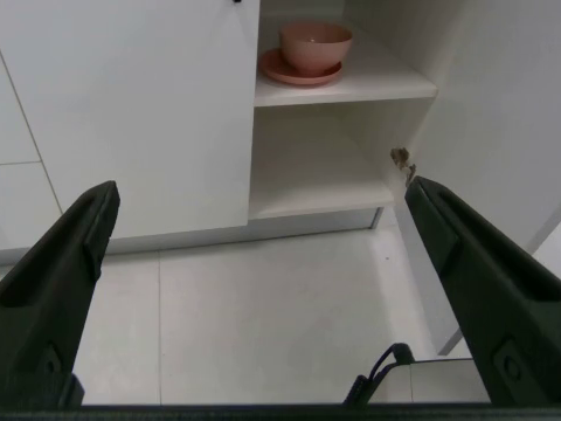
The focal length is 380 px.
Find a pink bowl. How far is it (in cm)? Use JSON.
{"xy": [313, 52], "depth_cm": 70.6}
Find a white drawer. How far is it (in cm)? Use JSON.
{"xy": [4, 191], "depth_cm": 70.3}
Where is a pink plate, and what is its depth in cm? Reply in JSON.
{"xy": [277, 69], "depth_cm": 74.5}
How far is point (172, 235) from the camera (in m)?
0.898
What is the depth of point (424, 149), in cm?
79.3
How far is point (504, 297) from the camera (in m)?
0.084
